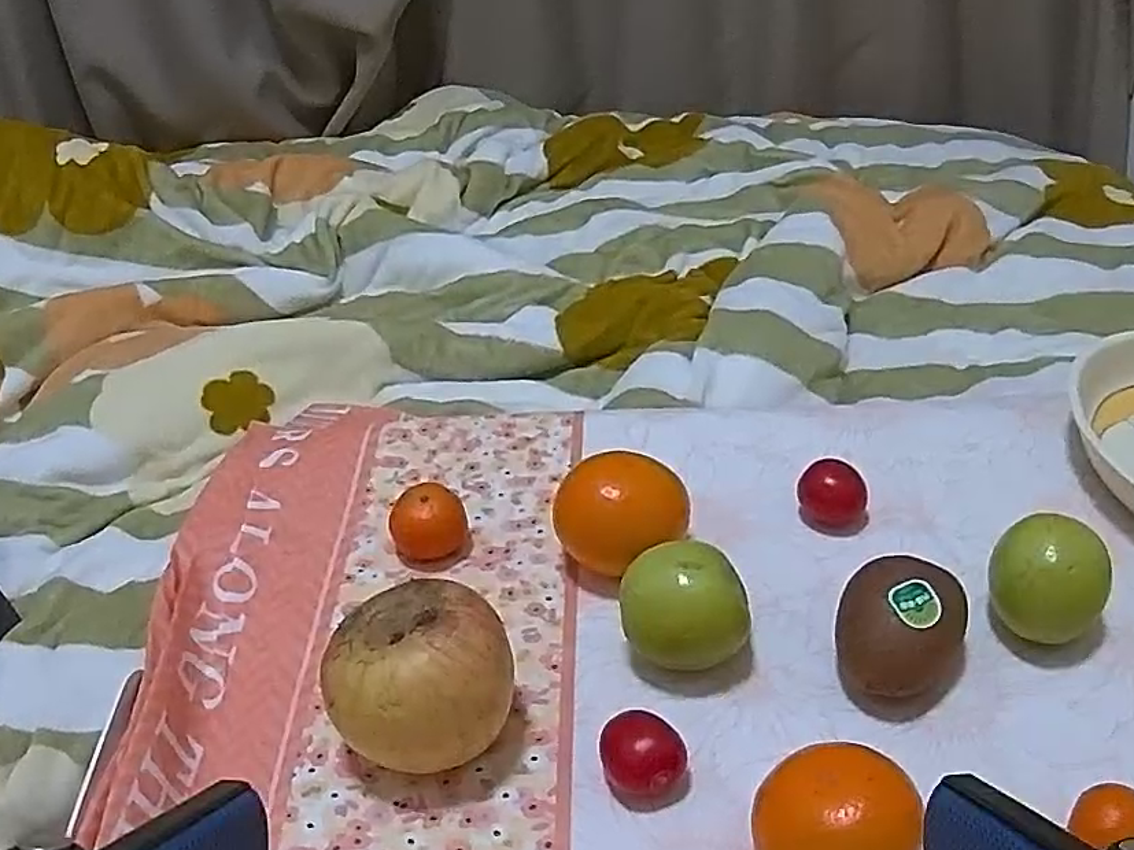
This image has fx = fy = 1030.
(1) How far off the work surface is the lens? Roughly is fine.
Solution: about 0.32 m
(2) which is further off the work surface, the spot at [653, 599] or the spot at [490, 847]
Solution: the spot at [653, 599]
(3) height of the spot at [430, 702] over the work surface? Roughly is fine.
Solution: about 0.05 m
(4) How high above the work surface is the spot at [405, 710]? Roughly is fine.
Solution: about 0.05 m
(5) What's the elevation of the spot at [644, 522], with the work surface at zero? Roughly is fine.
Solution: about 0.03 m
